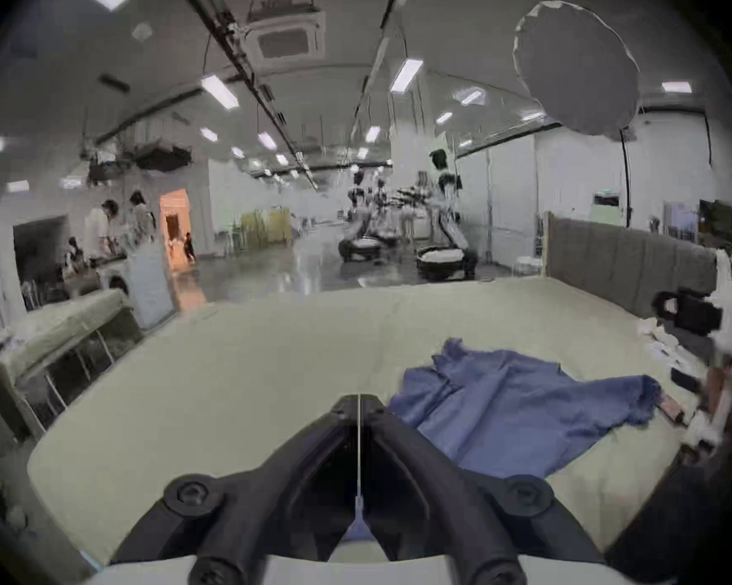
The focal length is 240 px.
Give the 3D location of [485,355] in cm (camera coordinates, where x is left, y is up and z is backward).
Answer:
(-29.5, -15.5, -52.6)

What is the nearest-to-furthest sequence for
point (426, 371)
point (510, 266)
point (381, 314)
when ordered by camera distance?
1. point (426, 371)
2. point (381, 314)
3. point (510, 266)

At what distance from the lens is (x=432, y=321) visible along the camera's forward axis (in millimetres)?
752

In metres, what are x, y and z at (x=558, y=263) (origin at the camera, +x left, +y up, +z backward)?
(-1.094, 0.164, -1.057)

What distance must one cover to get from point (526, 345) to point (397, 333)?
38.2 centimetres

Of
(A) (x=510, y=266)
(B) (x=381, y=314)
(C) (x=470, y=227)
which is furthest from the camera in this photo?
(C) (x=470, y=227)

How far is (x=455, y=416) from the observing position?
14.47 inches

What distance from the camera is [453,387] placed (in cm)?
44.3

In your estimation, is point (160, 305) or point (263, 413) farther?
point (160, 305)

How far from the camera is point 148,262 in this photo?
1805 millimetres

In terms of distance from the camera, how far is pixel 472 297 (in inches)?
36.79

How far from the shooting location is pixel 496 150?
8.793ft

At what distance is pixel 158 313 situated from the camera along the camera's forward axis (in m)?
1.946

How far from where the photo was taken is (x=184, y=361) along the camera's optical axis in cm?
54.9

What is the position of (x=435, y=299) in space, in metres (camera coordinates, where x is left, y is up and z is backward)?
(-0.285, -0.027, -0.949)

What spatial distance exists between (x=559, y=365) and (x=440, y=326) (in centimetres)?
37.2

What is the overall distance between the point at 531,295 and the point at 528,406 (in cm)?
73.6

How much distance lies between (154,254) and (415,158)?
5.875 m

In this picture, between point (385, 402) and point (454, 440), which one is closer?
point (454, 440)

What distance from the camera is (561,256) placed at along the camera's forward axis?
102.2 cm

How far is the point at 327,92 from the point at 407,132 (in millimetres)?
3053

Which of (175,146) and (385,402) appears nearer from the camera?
(385,402)

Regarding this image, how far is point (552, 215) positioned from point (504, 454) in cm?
136.2
